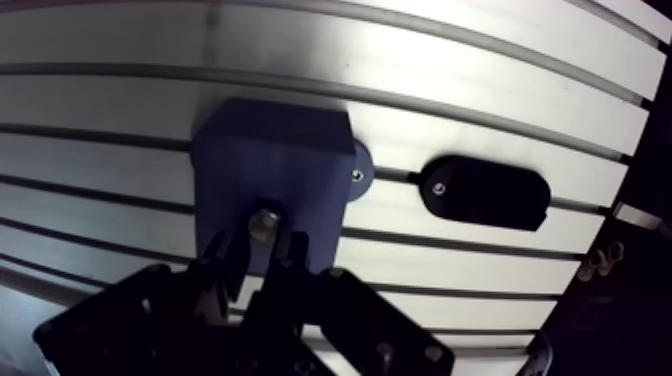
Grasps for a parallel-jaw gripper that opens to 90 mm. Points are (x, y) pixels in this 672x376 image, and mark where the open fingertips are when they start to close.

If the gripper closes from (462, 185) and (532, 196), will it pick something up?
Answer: No

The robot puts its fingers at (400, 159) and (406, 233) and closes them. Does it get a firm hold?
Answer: No

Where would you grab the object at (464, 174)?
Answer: [[493, 137], [497, 236]]

